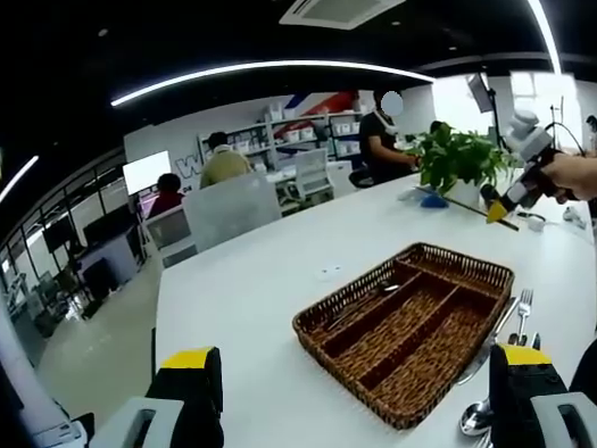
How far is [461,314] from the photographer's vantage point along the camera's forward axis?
0.318 meters

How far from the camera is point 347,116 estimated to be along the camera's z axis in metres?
5.061

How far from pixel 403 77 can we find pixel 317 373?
657.0 cm

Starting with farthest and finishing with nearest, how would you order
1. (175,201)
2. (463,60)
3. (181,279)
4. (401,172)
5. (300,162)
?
(463,60), (300,162), (175,201), (401,172), (181,279)

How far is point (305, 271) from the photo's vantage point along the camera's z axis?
2.053 feet

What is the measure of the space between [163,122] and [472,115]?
6373 mm

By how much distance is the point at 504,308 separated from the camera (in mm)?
286

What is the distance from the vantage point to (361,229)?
0.802 metres

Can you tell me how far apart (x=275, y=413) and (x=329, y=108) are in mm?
5667

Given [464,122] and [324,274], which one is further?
[464,122]

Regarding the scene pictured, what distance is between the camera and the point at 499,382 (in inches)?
2.00

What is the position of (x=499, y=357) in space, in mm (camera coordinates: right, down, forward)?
(82, 55, 62)

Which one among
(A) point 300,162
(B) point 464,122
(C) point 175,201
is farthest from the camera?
(B) point 464,122

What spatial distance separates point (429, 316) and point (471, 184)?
2.105 ft

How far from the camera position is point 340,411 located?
0.239 metres

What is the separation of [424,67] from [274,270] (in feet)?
18.631

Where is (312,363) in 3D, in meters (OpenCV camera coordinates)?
(0.014, 0.218, 0.333)

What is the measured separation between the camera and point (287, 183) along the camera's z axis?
313.2cm

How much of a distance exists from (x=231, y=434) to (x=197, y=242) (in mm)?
921

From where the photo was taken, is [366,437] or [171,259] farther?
[171,259]

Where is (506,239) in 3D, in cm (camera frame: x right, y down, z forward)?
(57.5, 2.8, 48.5)

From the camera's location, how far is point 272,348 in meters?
0.386

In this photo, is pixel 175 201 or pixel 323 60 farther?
pixel 323 60
